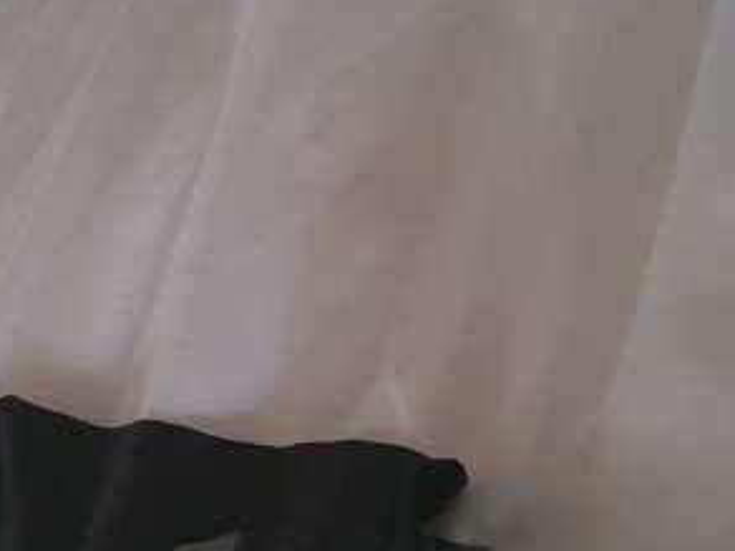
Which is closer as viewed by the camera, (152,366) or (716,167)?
(716,167)

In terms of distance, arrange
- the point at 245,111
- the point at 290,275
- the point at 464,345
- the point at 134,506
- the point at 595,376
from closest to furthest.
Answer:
1. the point at 595,376
2. the point at 464,345
3. the point at 134,506
4. the point at 290,275
5. the point at 245,111

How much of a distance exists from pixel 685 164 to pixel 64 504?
0.207 m

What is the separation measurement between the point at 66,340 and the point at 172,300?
2.17 inches

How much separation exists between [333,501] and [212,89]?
23.5 cm

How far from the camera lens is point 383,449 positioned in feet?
0.789

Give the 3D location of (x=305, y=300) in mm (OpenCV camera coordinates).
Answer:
(-19, 8, 302)

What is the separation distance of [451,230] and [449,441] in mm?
72

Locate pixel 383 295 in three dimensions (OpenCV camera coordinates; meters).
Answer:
(0.004, 0.006, 0.282)

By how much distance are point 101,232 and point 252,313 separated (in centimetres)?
12.5

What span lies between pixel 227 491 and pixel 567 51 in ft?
0.528

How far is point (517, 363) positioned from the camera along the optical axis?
232mm

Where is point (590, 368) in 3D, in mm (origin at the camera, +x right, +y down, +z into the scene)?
(47, 20, 214)

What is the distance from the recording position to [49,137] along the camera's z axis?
0.503 m

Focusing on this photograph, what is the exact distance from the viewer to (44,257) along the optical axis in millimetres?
418

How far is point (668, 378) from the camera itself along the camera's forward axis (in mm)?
188

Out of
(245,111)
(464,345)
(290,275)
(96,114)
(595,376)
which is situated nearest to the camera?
(595,376)

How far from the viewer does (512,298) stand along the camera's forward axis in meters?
0.248

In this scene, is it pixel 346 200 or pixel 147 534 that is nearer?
pixel 147 534

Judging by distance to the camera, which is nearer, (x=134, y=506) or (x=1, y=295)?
(x=134, y=506)

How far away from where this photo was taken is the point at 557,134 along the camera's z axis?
10.90 inches

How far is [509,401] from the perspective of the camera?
8.88 inches

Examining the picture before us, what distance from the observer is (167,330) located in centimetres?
33.3
